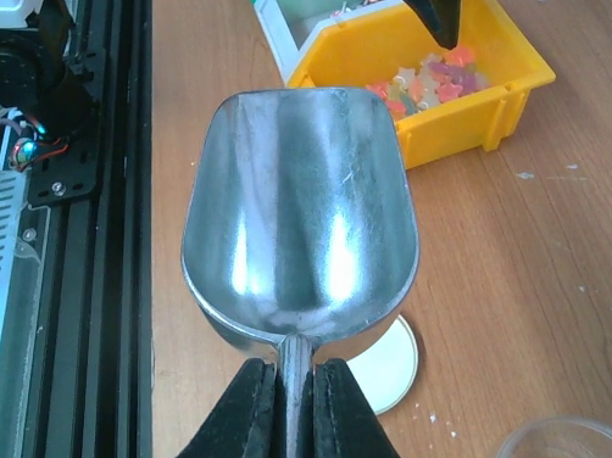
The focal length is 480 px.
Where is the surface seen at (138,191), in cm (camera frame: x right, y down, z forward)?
(-15.9, -3.5, 44.7)

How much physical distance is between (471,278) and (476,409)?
9.4 centimetres

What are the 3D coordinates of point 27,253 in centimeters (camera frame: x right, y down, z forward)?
(-25.3, 2.3, 42.3)

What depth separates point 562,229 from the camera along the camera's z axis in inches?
14.70

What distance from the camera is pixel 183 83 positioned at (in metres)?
0.494

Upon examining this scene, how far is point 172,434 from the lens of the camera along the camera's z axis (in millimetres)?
340

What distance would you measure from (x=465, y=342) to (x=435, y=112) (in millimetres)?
166

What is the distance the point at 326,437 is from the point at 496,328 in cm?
31.0

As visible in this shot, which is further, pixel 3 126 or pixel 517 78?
pixel 3 126

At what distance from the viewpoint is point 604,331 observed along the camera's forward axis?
13.24 inches

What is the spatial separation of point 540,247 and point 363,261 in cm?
30.4

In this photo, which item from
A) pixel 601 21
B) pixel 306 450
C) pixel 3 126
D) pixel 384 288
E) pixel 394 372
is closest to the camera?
pixel 306 450

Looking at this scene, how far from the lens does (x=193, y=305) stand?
382mm

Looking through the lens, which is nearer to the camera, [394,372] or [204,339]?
[394,372]

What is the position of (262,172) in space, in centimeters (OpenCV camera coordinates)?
(-1.2, -1.5, 12.6)

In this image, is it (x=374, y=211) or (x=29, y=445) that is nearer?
(x=374, y=211)

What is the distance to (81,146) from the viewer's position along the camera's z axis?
1.512ft

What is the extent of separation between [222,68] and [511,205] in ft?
1.029

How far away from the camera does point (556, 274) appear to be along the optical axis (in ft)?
1.175

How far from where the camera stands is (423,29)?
415 millimetres

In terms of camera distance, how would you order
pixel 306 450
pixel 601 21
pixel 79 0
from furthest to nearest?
pixel 79 0
pixel 601 21
pixel 306 450

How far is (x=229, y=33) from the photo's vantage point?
52.0cm

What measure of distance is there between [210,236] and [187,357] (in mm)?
275
